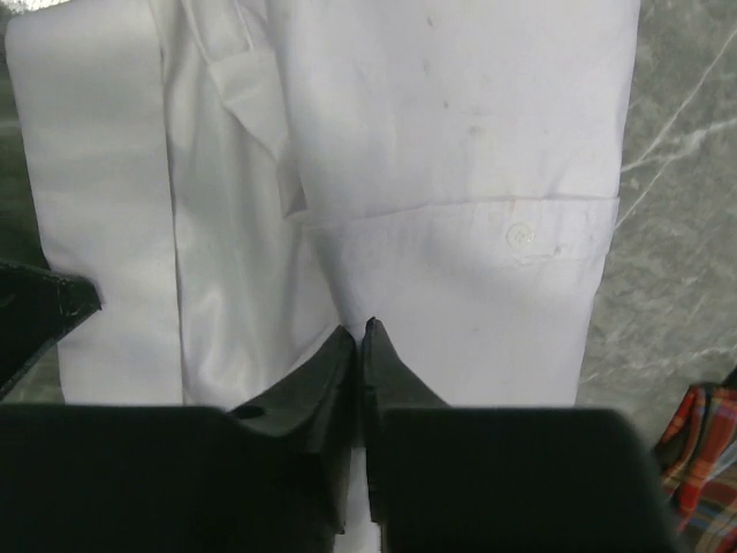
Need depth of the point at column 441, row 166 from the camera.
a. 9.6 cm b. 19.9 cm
b. 19.9 cm
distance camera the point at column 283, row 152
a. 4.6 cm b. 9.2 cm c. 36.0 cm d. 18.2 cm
d. 18.2 cm
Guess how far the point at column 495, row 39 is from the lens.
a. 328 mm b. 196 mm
b. 196 mm
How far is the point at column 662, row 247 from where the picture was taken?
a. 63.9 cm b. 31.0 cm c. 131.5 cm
b. 31.0 cm
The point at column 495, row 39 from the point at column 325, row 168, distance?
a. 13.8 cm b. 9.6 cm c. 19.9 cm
b. 9.6 cm
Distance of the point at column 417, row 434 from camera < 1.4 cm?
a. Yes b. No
b. No
